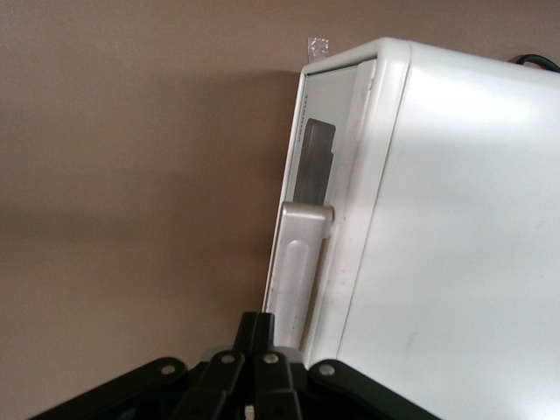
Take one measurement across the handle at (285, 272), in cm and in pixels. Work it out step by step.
Actual size ≈ 2.4 cm
Edge pixels: (270, 269), (313, 278)
Size in pixels = √((313 - 270)² + (278 - 269)²) = 44 px
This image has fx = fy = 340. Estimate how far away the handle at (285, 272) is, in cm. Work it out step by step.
Distance from the camera = focal length · actual size / size in pixels = 340 · 2.4 / 44 = 18.5 cm
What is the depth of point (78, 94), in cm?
30.6
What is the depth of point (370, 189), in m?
0.155
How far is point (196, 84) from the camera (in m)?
0.320
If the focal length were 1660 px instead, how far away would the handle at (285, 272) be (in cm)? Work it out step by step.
Distance from the camera = focal length · actual size / size in pixels = 1660 · 2.4 / 44 = 90.5 cm
